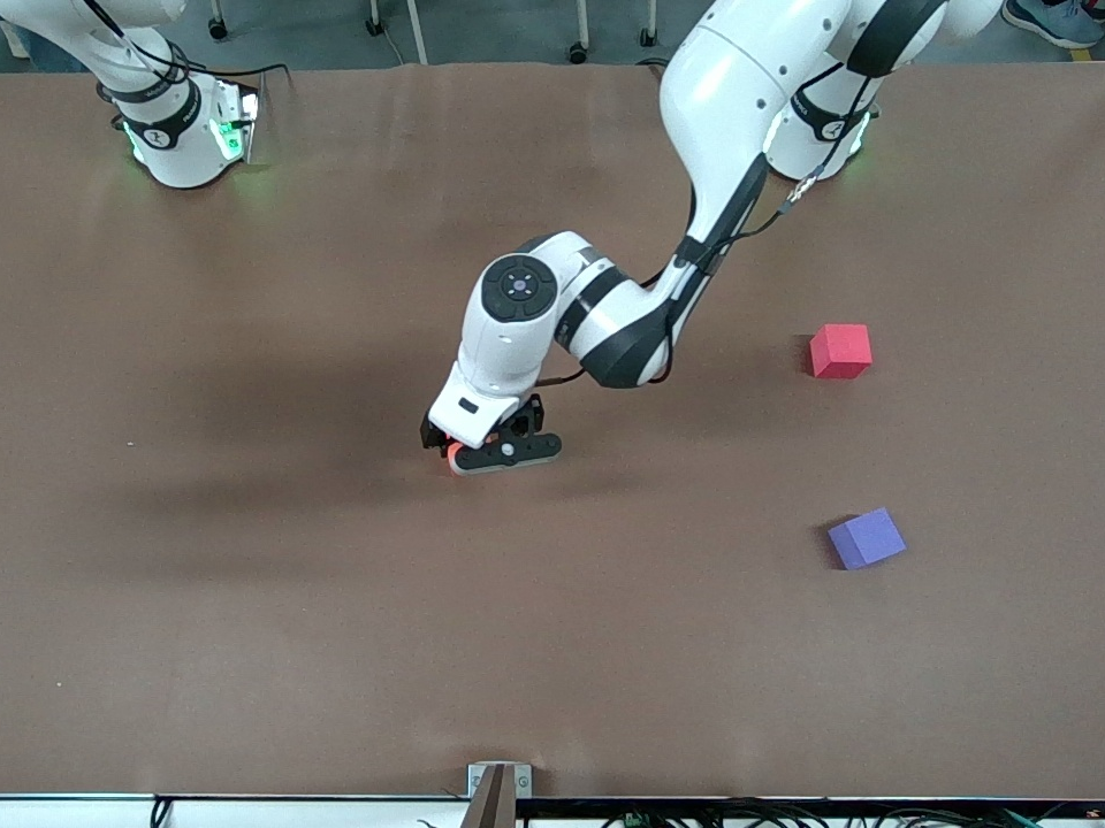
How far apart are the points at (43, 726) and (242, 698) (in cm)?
26.1
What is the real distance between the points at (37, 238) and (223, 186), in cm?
31.7
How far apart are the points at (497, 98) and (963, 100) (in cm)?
82.0
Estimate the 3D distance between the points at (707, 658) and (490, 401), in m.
0.499
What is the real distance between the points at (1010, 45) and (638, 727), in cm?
262.1
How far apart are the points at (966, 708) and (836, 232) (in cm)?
72.9
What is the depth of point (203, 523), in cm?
109.0
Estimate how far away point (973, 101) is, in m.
1.329
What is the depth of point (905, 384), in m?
1.146
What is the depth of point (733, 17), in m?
0.643
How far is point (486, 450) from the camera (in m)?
0.798
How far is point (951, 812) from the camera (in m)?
0.954
